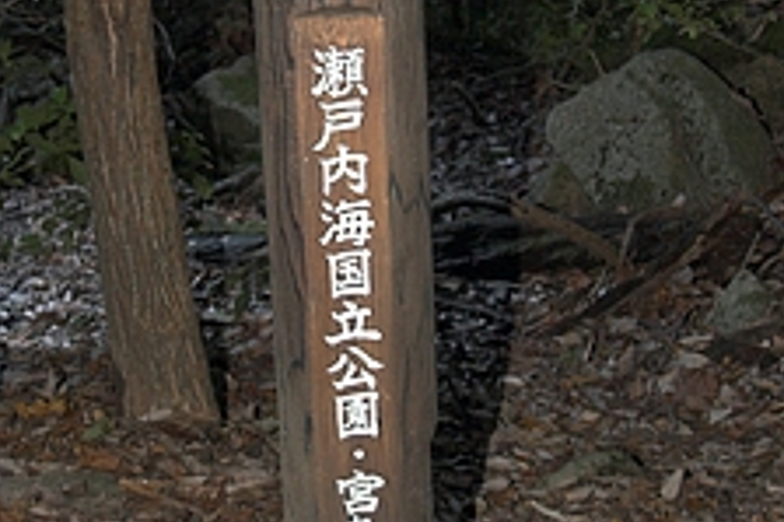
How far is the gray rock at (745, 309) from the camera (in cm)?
567.2
